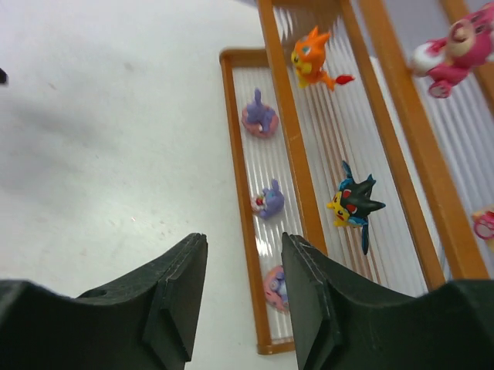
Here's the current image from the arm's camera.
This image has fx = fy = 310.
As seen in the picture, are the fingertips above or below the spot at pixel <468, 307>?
In the picture, the fingertips are above the spot at pixel <468, 307>.
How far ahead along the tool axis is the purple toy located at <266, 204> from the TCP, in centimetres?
The purple toy located at <266, 204> is 17.5 cm ahead.
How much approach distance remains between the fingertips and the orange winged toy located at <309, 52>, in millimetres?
The orange winged toy located at <309, 52> is 252 mm ahead.
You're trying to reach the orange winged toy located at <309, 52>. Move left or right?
From what I can see, right.
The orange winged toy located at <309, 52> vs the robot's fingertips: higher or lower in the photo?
The orange winged toy located at <309, 52> is higher in the photo.
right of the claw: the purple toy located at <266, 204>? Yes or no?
Yes.
